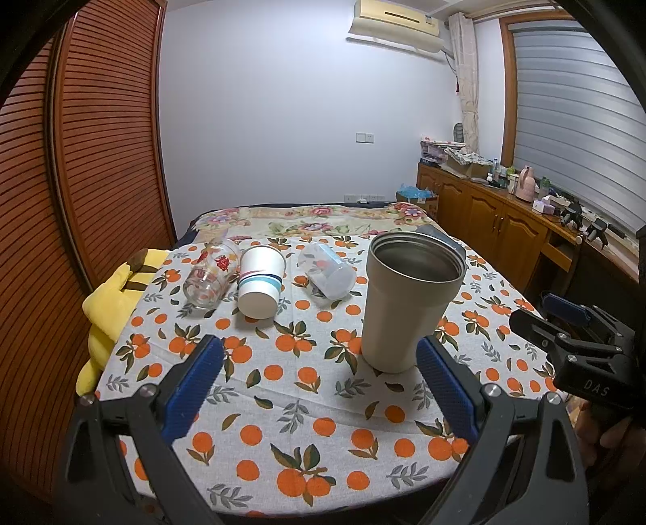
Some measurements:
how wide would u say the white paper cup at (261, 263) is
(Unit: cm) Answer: 5.6 centimeters
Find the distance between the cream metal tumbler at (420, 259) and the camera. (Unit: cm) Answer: 23.4 centimeters
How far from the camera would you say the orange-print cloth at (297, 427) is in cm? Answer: 19.4 centimeters
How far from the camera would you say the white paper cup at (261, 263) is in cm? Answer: 32.1 centimeters
